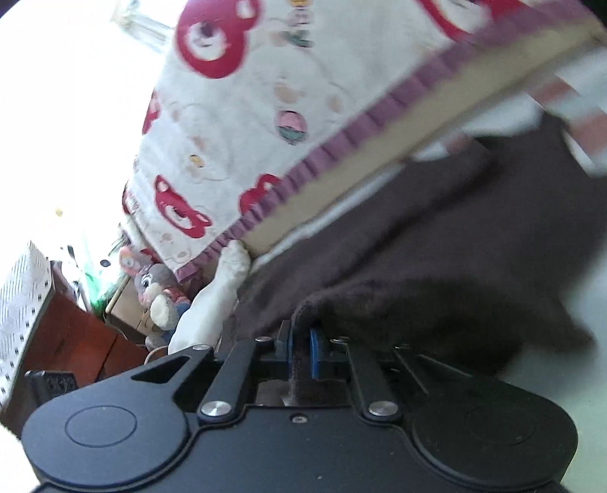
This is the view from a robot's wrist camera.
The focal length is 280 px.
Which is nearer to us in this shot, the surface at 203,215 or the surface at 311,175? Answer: surface at 311,175
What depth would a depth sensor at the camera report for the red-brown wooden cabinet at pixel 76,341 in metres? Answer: 0.697
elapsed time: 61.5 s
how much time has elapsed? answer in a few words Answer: 61.5 seconds
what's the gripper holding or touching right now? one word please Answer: cloth
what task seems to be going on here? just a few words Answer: handling or folding dark fabric
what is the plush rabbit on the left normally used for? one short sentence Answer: it's a soft toy for playing with or cuddling.
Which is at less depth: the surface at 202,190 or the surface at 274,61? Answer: surface at 274,61
